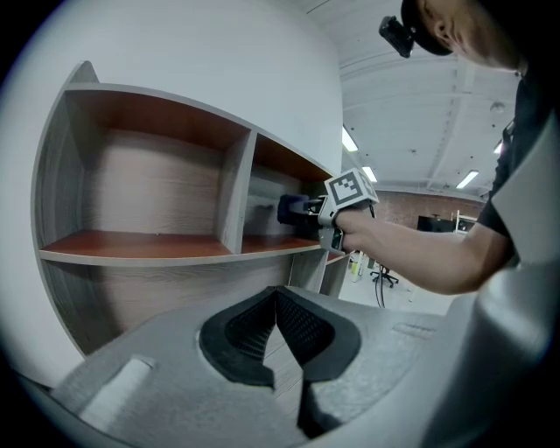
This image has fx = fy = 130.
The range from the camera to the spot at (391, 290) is 201.7 centimetres.
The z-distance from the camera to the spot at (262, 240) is 33.2 centimetres.
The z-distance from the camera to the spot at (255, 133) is 19.1 centimetres.
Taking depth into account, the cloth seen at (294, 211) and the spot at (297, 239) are 11.9 centimetres apart.
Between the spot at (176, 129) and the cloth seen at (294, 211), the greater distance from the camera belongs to the cloth seen at (294, 211).
